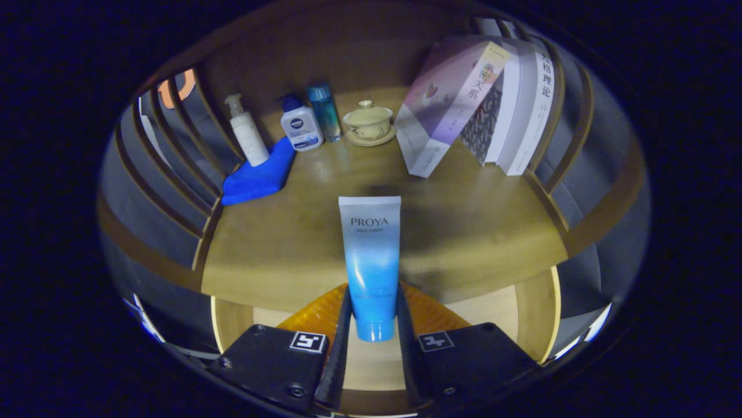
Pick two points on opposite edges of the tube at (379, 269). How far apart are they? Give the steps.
Real size ≈ 3.4 cm
Edge pixels: (346, 269), (398, 269)
Size in pixels = 398 - 346 = 52 px
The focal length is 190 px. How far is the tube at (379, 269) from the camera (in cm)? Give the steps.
Depth = focal length × real size / size in pixels = 190 × 3.4 / 52 = 12.4 cm
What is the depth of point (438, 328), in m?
0.072
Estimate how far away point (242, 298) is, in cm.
16.5
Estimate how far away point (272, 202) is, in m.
0.259
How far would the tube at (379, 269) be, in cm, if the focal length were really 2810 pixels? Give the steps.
Depth = focal length × real size / size in pixels = 2810 × 3.4 / 52 = 183.7 cm
